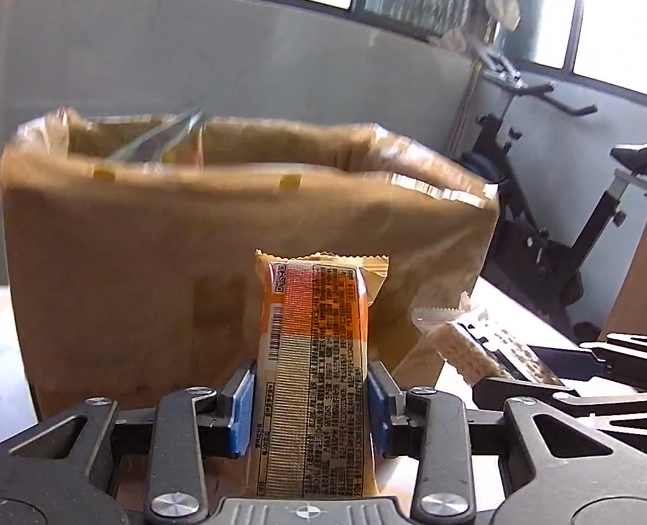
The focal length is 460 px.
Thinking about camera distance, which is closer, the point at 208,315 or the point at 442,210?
the point at 208,315

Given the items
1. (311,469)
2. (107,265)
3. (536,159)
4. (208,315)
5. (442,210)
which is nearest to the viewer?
(311,469)

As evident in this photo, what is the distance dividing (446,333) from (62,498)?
0.19 meters

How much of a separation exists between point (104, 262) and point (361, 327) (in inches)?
5.08

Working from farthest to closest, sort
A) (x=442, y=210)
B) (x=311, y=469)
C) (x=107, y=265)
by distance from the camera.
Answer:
1. (x=442, y=210)
2. (x=107, y=265)
3. (x=311, y=469)

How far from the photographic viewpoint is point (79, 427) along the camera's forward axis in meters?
0.08

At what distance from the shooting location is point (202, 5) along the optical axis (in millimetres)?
1259

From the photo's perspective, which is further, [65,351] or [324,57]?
[324,57]

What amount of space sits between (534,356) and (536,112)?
5.898 feet

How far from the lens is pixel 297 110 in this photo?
160.2cm

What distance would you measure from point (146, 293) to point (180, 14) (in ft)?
4.42

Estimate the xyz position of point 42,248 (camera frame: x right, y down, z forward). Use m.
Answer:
(-0.131, -0.007, 0.184)

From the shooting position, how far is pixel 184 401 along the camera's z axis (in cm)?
9.5

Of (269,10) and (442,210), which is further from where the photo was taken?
(269,10)

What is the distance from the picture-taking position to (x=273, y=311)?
0.15 meters

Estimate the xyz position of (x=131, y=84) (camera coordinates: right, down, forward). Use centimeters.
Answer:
(-59.6, -55.7, 125.9)

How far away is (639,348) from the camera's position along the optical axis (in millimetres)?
221

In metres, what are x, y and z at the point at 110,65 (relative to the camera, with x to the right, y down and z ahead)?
(-0.648, -0.608, 1.197)

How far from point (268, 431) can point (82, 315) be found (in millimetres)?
134

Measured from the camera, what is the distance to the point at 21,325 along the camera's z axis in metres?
0.20

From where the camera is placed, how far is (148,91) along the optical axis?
130.1cm

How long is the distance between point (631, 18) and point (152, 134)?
2007 mm

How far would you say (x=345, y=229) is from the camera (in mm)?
240
